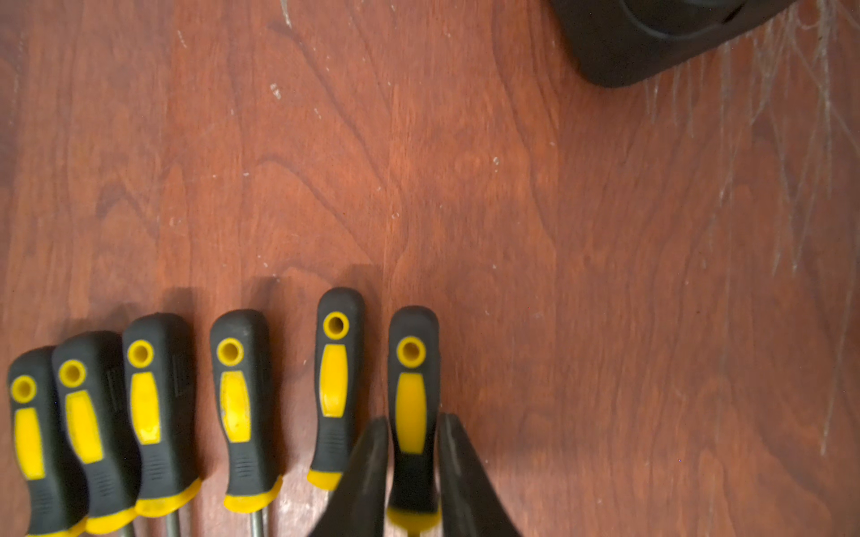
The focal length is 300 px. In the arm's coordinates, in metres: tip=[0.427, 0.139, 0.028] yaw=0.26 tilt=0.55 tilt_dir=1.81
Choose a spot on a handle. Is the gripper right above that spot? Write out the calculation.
Handle: at (413, 403)
Going straight down, the gripper lands at: (422, 438)
Gap right in the image ≈ -0.003 m
Gap up in the image ≈ 0.012 m
Image right, in the arm's axes = (cos(yaw), sin(yaw)) = (cos(0.26), sin(0.26)) = (0.966, 0.257)
Image up, in the arm's axes = (-sin(yaw), cos(yaw)) = (-0.257, 0.966)
Move = gap right × image right + gap up × image up = -0.003 × (0.966, 0.257) + 0.012 × (-0.257, 0.966) = (-0.006, 0.011) m
Target = tip + move = (0.427, 0.139) + (-0.006, 0.011) = (0.421, 0.150) m
Distance to move = √((-0.006)² + 0.011²) = 0.013 m
Lined up (within 0.02 m)? 0.013 < 0.02, so yes
